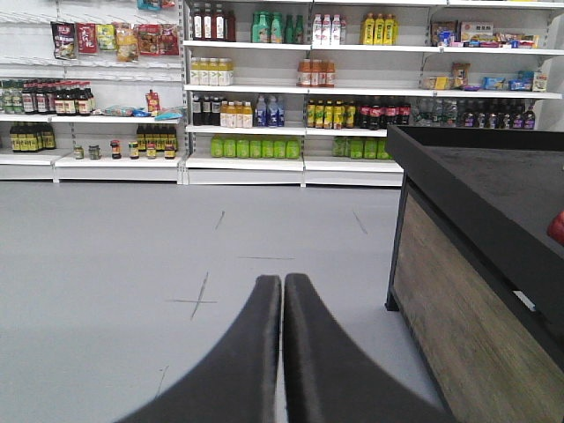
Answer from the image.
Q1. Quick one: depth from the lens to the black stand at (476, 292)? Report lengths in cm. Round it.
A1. roughly 103 centimeters

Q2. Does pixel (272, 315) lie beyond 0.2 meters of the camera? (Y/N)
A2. N

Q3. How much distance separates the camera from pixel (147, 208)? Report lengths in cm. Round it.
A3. roughly 273 centimeters

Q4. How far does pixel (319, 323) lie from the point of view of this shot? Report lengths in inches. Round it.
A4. roughly 4 inches

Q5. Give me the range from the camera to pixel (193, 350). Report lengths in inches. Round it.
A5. roughly 59 inches

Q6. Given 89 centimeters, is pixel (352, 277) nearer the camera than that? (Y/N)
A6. N

